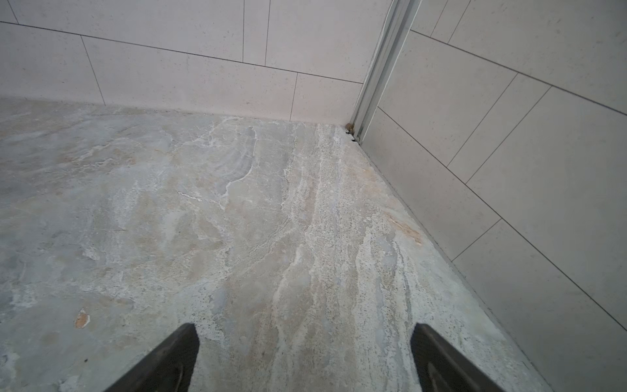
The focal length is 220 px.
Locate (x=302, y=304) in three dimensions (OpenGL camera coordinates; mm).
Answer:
(0, -75, -190)

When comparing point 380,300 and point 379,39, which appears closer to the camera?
point 380,300

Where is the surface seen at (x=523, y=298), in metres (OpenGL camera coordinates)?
(0.242, -0.089, -0.240)

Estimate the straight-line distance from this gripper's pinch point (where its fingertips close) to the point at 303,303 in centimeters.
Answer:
9.8

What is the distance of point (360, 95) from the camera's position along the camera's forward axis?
0.45 metres

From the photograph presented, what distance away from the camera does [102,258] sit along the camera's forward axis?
17.8 centimetres

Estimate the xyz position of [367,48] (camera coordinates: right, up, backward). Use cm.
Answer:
(12.0, 27.8, -40.1)

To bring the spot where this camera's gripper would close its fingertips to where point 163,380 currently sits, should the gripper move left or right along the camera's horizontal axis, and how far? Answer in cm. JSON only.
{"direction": "left", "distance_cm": 4.2}

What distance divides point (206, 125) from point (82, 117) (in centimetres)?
15.2

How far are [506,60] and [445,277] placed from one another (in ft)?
0.77

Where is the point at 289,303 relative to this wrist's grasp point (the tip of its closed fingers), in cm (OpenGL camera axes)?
(-0.9, -2.3, -9.3)

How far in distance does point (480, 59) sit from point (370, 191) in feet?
0.64

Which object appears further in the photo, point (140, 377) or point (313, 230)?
point (313, 230)

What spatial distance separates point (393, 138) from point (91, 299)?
444 millimetres

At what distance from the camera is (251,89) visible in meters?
0.40

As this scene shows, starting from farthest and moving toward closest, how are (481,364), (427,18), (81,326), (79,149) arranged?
(427,18)
(79,149)
(481,364)
(81,326)

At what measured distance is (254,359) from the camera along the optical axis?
0.509 feet

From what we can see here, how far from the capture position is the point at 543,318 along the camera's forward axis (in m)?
0.23

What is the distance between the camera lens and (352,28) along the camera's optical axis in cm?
37.5

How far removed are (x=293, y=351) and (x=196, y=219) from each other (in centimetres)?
14.7

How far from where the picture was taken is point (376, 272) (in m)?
0.23

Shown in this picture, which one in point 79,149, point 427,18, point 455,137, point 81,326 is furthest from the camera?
point 427,18

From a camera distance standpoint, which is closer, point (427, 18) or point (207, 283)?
point (207, 283)

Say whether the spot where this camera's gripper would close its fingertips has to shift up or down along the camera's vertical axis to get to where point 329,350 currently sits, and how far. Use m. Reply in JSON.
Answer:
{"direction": "down", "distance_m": 0.050}

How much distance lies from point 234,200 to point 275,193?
0.05 meters

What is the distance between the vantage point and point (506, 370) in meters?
0.19

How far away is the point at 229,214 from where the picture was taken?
23.7cm
